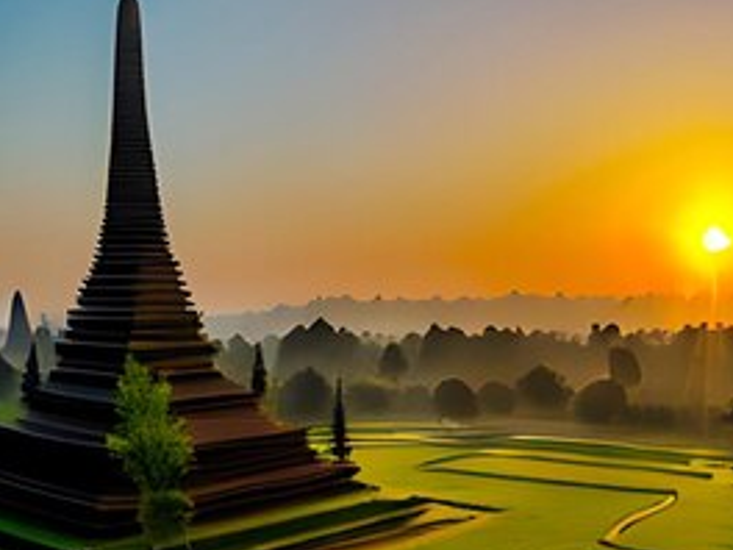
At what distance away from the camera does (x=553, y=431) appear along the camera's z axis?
70993mm

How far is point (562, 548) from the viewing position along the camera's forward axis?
2920 cm

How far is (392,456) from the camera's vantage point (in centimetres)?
5420

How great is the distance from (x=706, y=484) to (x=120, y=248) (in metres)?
29.9

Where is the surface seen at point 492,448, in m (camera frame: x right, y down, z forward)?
(8.37, 11.51, 57.46)

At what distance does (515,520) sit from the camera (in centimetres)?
3477

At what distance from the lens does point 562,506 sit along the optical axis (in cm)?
3754

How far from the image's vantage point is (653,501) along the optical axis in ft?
126

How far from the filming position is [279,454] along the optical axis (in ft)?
116

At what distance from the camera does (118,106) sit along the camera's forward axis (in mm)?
40424

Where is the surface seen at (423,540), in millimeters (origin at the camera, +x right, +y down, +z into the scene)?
(2092, 9709, 31749)

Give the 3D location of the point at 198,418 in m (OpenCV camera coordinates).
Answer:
(-6.25, 5.63, 35.27)

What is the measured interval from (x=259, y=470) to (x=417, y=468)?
16.7 metres

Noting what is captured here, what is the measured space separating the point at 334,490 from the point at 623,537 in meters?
11.7

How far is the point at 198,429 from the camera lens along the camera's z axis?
113 ft

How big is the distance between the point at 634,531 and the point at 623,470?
16.4 metres

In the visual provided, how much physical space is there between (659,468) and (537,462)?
284 inches
